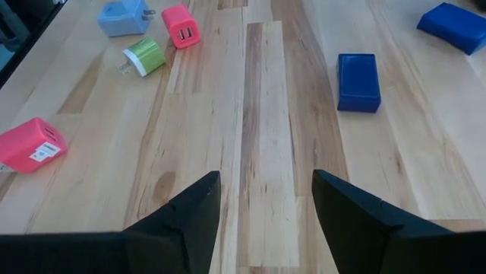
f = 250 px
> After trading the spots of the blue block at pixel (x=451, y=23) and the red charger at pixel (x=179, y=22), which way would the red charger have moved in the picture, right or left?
right
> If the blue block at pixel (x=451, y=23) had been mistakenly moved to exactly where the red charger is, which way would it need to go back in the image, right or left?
right
